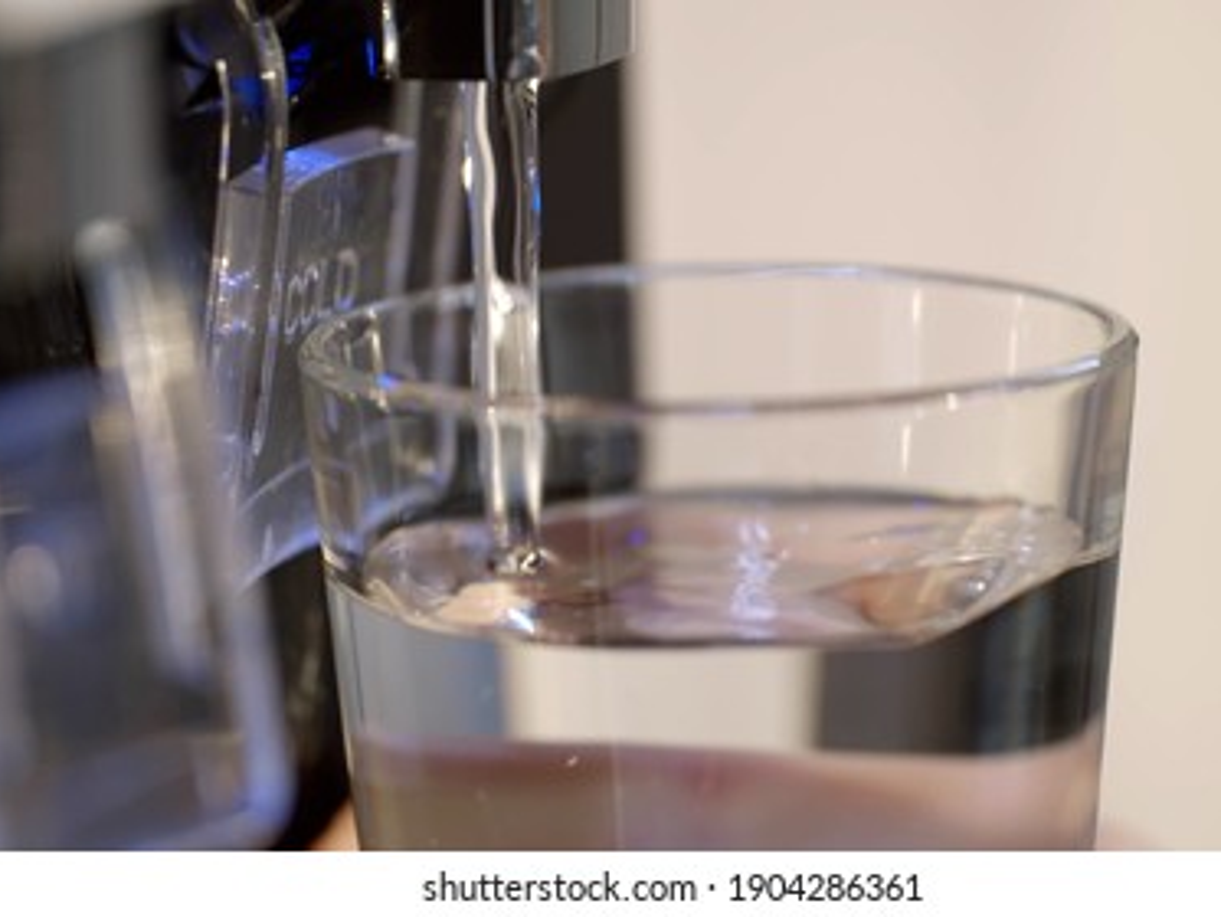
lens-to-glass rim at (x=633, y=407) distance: 24.9 cm
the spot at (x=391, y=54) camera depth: 27.1 cm
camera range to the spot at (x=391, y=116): 31.7 cm
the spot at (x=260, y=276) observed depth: 28.8 cm
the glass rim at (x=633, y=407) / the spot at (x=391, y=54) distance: 4.8 cm
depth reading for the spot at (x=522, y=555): 28.6 cm
